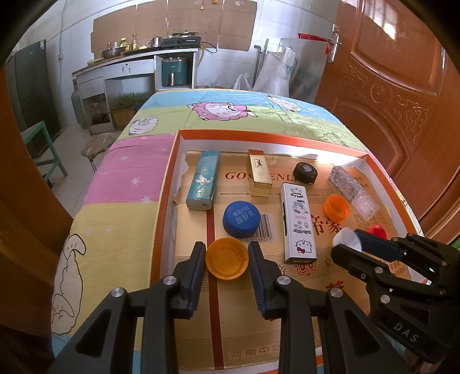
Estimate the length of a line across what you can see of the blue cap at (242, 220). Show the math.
True size: about 3.0 cm
Endpoints: (222, 220), (260, 220)
Apparent size = 260 - 222 = 38 px
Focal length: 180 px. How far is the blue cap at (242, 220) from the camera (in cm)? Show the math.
Depth = focal length * true size / apparent size = 180 * 3.0 / 38 = 14.2 cm
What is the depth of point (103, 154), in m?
1.153
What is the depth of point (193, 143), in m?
0.200
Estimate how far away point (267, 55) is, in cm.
111.4
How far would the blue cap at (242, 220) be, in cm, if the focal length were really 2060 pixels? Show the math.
Depth = focal length * true size / apparent size = 2060 * 3.0 / 38 = 162.6 cm
